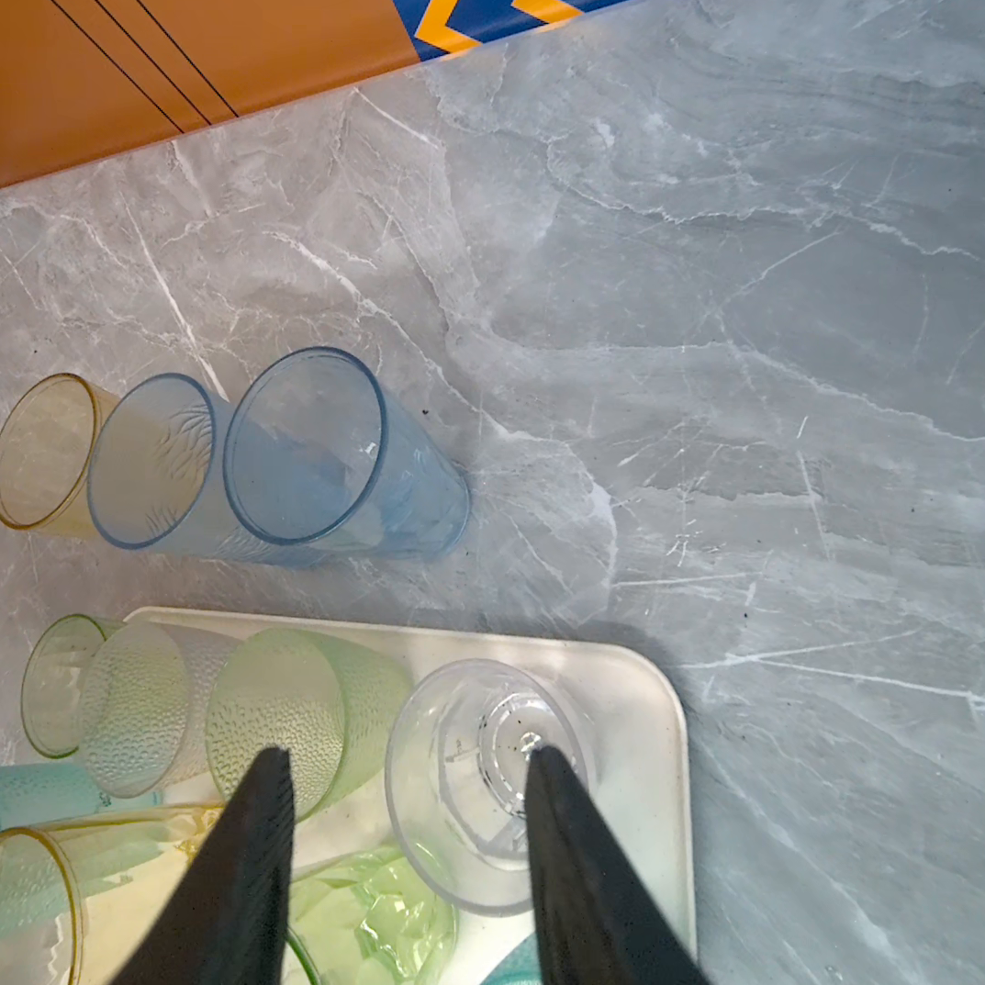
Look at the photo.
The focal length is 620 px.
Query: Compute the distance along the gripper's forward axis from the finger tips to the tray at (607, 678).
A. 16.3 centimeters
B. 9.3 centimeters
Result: A. 16.3 centimeters
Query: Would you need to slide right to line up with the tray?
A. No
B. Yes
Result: B. Yes
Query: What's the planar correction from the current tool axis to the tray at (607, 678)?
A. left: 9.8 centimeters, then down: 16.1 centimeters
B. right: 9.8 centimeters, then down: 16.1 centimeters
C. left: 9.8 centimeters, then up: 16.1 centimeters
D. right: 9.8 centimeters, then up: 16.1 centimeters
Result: B. right: 9.8 centimeters, then down: 16.1 centimeters
